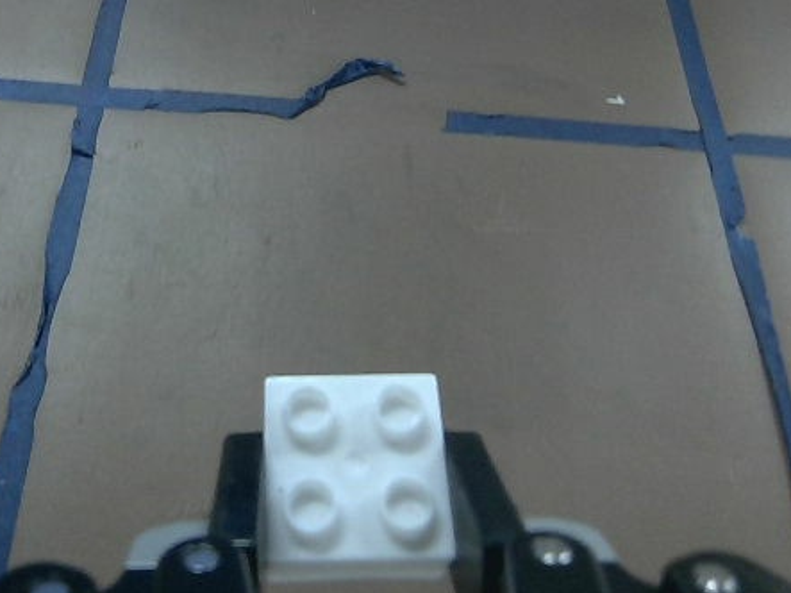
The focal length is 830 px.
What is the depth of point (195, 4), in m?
0.342
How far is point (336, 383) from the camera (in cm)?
15.4
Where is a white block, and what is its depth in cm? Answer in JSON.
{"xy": [356, 493], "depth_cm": 14.3}
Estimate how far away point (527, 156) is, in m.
0.311
